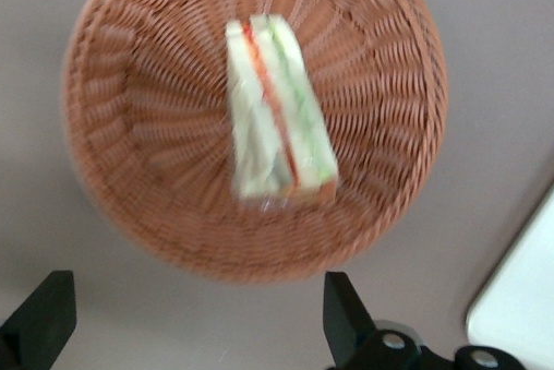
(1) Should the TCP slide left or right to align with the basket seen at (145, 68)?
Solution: Left, judging by the image.
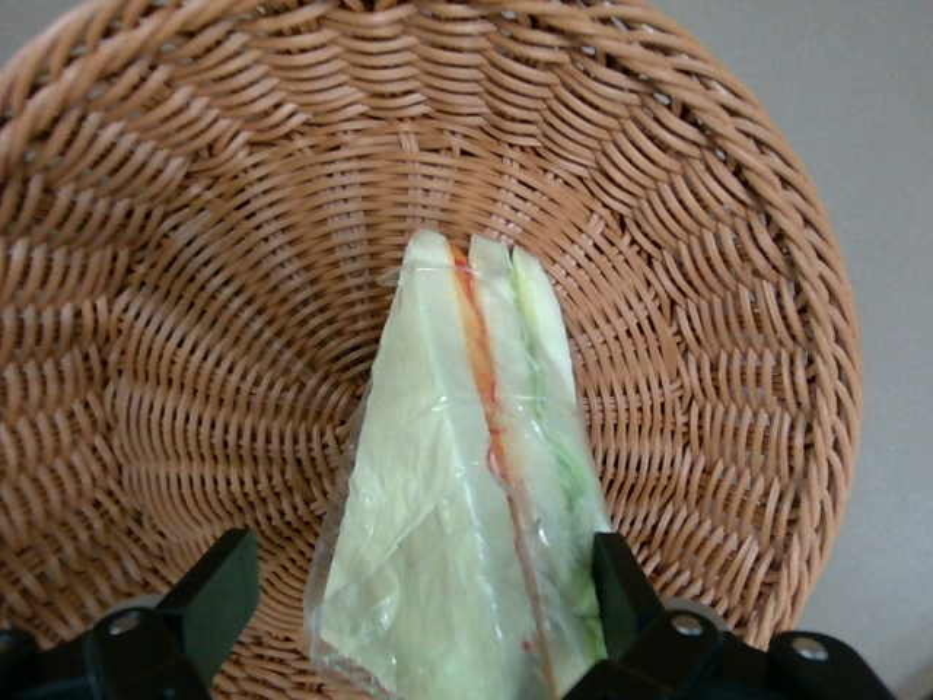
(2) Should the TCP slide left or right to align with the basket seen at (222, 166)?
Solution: Left, judging by the image.
